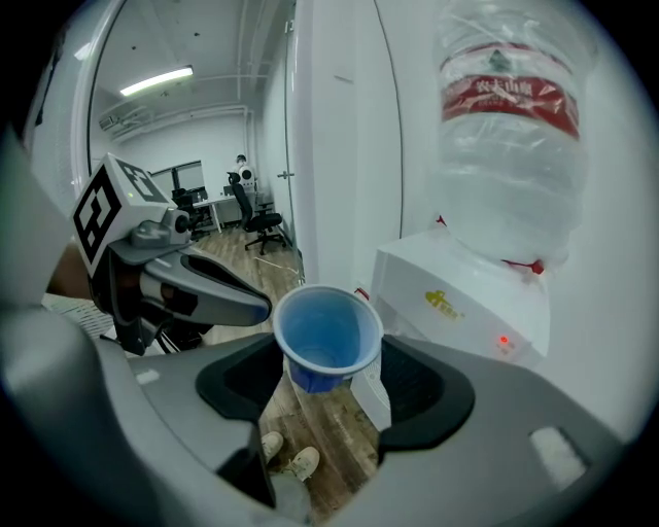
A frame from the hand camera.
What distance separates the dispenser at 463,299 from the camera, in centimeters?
15.1 cm
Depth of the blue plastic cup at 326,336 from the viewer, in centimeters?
11.1 cm
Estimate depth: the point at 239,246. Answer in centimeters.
239.0 cm
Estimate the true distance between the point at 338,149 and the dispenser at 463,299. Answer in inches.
26.4 in
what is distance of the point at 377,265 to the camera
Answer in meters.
0.288 m
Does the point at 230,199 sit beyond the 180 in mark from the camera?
nope
